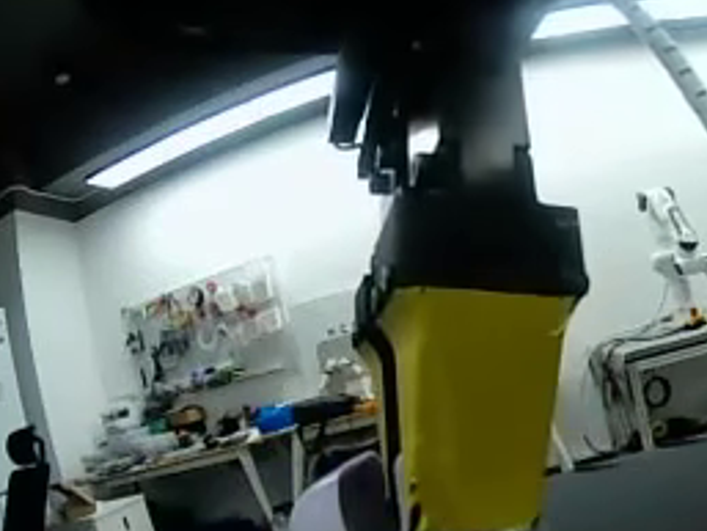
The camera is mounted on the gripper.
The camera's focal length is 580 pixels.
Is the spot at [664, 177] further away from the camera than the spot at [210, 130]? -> no
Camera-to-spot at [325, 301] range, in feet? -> 10.8
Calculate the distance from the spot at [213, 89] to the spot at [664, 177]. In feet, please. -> 8.4
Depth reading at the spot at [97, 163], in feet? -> 11.4
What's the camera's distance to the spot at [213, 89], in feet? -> 10.6
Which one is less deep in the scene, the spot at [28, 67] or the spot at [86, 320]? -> spot at [28, 67]
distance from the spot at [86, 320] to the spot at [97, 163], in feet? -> 3.5
